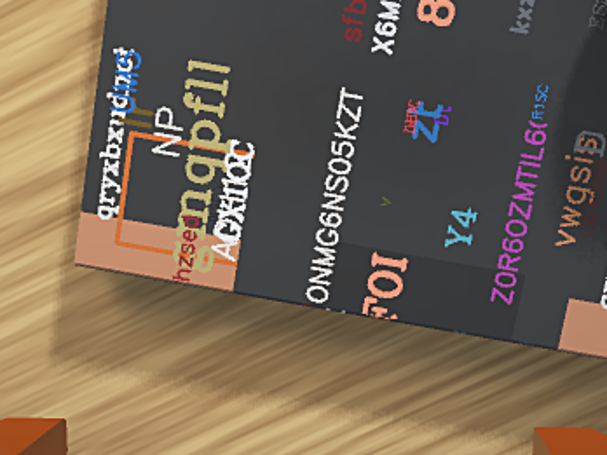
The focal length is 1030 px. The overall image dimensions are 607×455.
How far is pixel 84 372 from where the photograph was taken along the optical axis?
0.274 m

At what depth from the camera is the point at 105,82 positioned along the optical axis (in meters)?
0.238

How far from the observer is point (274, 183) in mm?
240

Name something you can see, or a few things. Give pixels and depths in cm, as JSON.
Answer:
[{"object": "book", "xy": [489, 65], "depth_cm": 22.9}]

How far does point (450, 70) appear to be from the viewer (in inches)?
9.07

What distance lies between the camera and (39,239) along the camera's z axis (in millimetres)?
267

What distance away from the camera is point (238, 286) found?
24.7 centimetres
